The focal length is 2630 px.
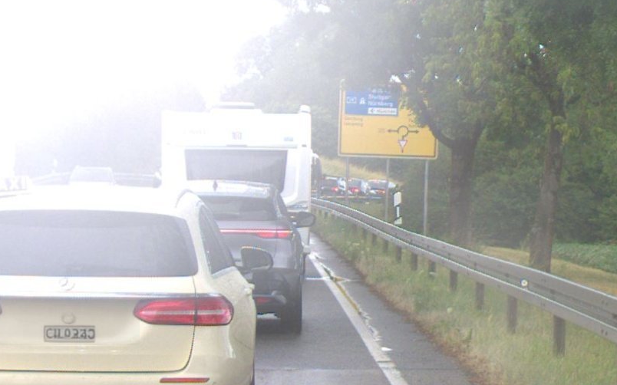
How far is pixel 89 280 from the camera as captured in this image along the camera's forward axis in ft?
42.1

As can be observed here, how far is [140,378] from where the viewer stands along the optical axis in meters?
12.9

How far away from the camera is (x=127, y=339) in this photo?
41.8 feet

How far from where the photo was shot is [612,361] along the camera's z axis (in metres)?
19.8

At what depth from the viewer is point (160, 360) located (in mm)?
12860

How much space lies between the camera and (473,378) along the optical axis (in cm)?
2029

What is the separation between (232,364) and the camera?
12867mm
